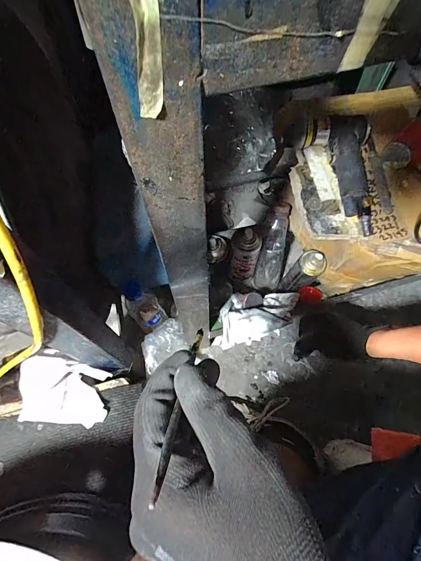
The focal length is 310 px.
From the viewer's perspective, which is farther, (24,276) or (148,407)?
(24,276)

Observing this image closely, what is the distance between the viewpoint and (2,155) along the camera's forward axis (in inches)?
15.66

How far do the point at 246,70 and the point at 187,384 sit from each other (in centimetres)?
17.3

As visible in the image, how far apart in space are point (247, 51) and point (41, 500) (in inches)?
22.42

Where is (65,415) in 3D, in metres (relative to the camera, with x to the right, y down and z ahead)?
(-0.224, 0.208, 0.482)

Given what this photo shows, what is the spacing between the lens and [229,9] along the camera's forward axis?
0.449 feet

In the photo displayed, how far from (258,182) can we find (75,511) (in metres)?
0.81

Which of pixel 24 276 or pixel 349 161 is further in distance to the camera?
pixel 349 161

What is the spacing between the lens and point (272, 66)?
0.17 metres

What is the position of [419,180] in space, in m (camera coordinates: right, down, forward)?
(0.307, -0.146, 0.458)

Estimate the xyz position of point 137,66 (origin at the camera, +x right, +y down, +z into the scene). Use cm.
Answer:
(-3.4, -10.1, 14.7)

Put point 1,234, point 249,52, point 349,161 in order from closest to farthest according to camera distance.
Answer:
1. point 249,52
2. point 1,234
3. point 349,161

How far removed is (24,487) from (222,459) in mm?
461

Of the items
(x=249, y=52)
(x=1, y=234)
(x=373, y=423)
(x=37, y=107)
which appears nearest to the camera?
(x=249, y=52)

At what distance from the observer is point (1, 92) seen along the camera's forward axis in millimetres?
343

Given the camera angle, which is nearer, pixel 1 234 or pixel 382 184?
pixel 1 234

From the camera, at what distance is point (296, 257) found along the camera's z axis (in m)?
0.79

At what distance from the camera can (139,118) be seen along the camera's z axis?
17.2cm

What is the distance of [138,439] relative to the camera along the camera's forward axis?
162 mm

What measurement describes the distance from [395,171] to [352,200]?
9.7cm

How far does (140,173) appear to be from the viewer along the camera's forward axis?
0.681 ft

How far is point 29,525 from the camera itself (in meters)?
0.39

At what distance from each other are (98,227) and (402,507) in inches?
19.08
